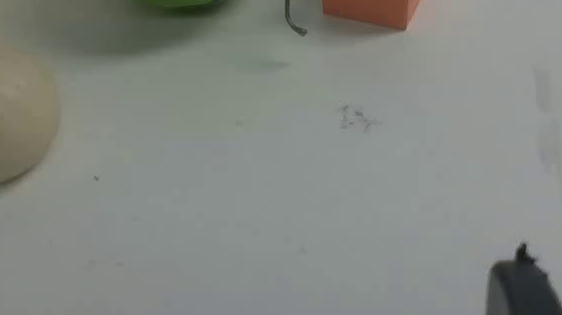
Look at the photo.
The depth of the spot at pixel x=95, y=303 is 26.9 cm.
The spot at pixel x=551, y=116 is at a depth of 31.1 cm.
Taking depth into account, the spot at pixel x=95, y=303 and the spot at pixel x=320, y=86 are 11.1 cm apart.
